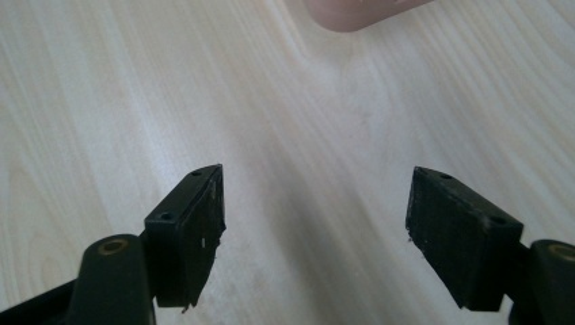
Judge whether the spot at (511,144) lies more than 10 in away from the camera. No
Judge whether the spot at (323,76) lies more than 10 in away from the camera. No
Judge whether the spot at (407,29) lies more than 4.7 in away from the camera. Yes
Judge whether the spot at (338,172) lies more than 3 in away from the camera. Yes
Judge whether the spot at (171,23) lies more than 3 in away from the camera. Yes
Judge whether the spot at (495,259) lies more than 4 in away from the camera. No
